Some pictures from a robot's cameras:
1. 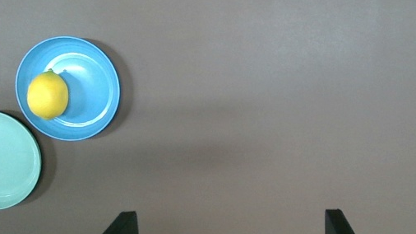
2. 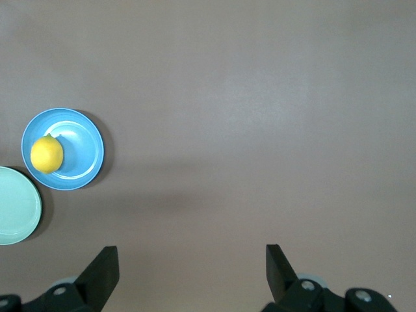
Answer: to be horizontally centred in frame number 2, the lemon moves right.
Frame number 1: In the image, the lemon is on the left.
